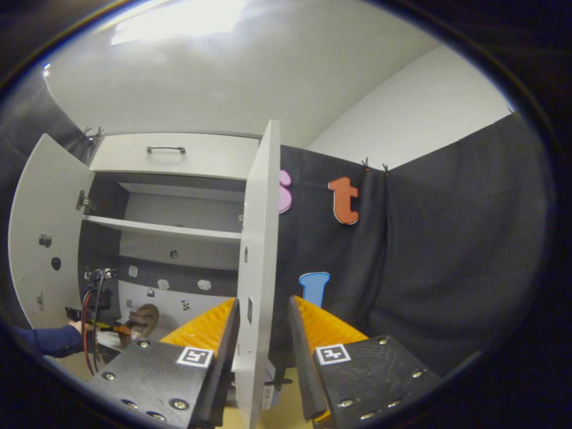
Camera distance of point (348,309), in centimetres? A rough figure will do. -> Estimated at 76 centimetres.
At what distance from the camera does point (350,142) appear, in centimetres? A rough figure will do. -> The camera is 170 centimetres from point (350,142).
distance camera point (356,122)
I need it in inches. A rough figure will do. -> 66 inches, roughly.
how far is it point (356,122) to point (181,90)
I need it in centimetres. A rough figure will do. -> roughly 178 centimetres
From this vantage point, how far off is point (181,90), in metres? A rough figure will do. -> Point (181,90) sits about 1.27 metres away.
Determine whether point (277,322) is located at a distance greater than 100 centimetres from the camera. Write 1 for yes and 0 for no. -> 0
